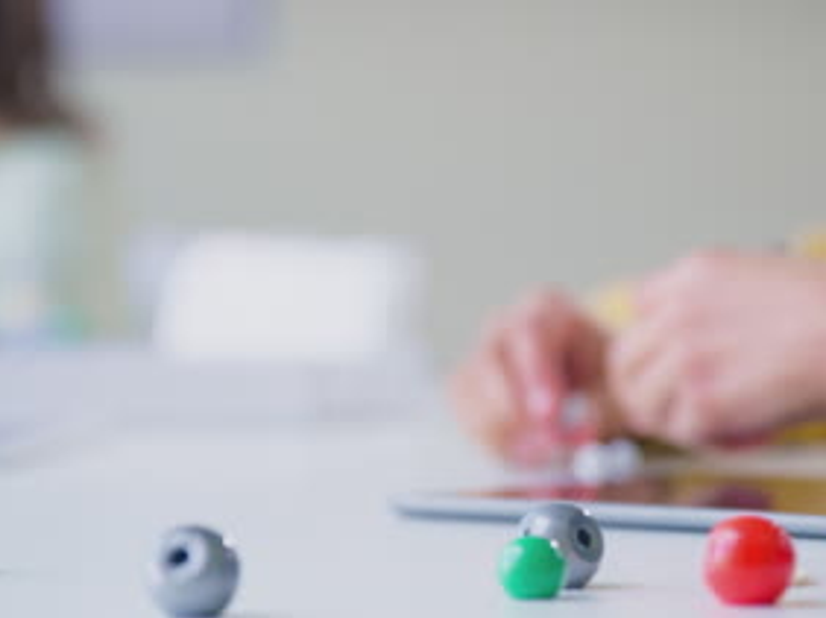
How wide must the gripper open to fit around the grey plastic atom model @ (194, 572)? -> 2.2 cm
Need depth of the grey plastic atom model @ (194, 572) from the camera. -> 58.7 cm
